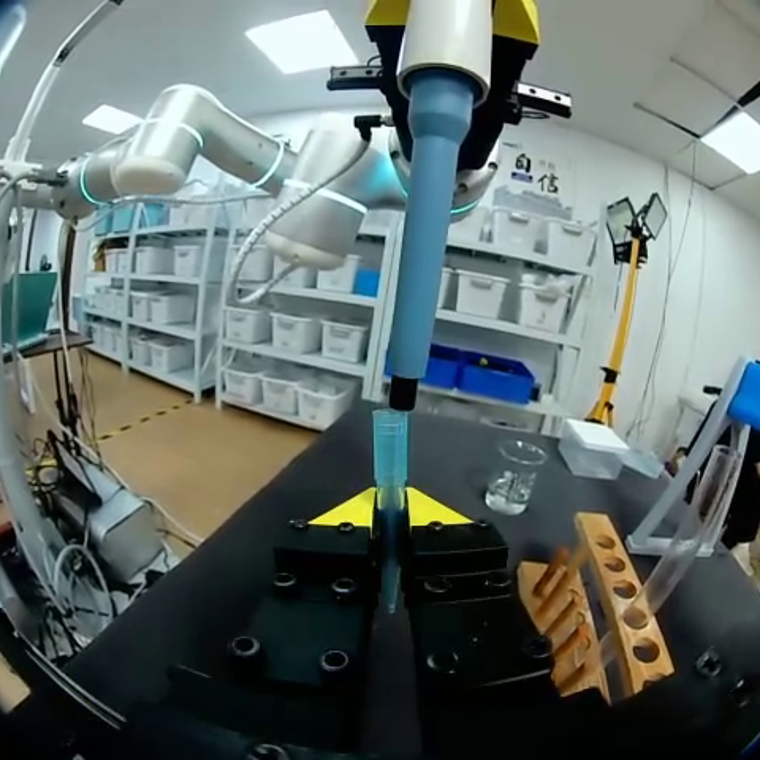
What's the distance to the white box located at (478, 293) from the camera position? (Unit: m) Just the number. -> 1.77
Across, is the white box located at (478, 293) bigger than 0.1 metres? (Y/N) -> Y
